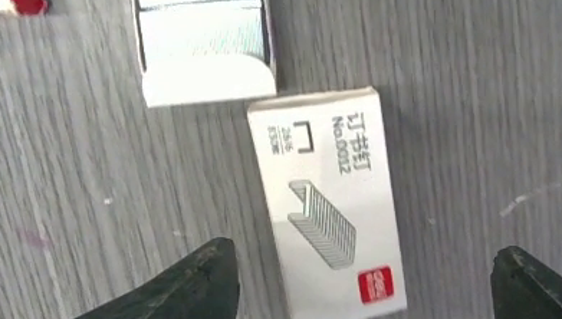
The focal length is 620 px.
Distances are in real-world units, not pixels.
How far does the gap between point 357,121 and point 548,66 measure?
0.175 feet

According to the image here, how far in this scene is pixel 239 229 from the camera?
167 millimetres

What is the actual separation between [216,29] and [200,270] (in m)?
0.05

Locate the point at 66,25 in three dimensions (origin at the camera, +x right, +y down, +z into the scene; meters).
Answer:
(-0.050, -0.032, 0.157)

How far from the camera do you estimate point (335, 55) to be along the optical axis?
0.15 m

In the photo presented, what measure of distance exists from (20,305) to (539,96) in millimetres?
148

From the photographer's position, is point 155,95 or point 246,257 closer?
point 155,95

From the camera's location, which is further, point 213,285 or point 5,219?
point 5,219

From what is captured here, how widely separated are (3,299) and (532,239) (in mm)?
144

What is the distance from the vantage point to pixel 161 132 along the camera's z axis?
16.2 cm

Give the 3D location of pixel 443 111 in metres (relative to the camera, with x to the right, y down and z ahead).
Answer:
(0.042, -0.012, 0.155)

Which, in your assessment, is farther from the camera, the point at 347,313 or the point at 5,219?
the point at 5,219

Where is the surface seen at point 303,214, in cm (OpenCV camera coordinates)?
(0.6, 1.3, 14.6)

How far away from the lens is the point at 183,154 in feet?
0.54

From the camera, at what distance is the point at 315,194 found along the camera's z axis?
0.471 feet

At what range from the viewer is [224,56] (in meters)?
0.14

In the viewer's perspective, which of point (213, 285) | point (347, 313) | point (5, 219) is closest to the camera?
point (213, 285)

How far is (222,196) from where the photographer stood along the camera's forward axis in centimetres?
16.5

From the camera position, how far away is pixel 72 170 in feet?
0.55

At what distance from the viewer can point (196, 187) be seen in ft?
0.54

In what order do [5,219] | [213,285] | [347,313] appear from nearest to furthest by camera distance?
[213,285] < [347,313] < [5,219]

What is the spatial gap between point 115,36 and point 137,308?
76 millimetres
